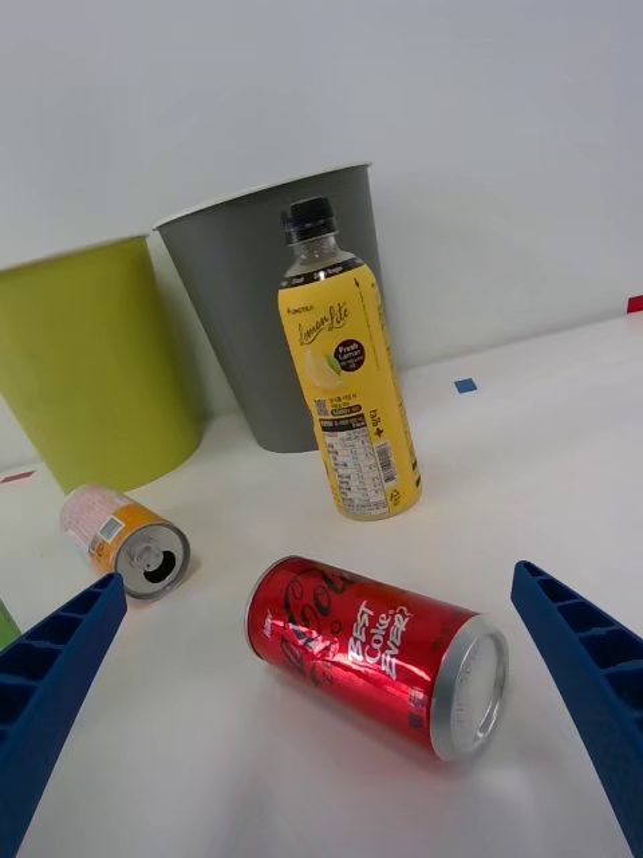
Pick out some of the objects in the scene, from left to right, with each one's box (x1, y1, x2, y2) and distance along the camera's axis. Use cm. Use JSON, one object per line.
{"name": "yellow-green trash bin", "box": [0, 236, 200, 492], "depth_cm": 49.2}
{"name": "gray trash bin", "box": [155, 162, 382, 452], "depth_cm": 42.3}
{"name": "red soda can", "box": [245, 556, 508, 760], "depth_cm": 17.9}
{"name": "yellow plastic bottle", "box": [279, 197, 421, 520], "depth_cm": 30.5}

